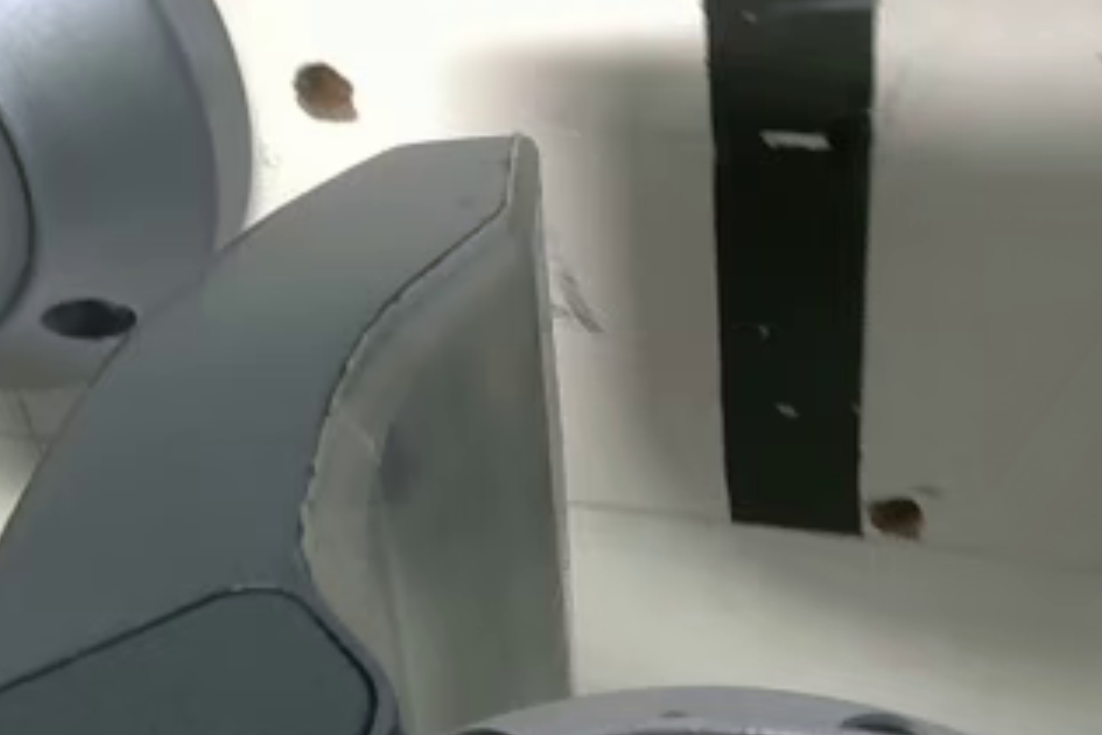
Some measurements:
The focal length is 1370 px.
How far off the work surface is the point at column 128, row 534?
4.1 inches
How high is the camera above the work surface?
5.9 inches
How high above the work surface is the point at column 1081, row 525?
0.0 inches
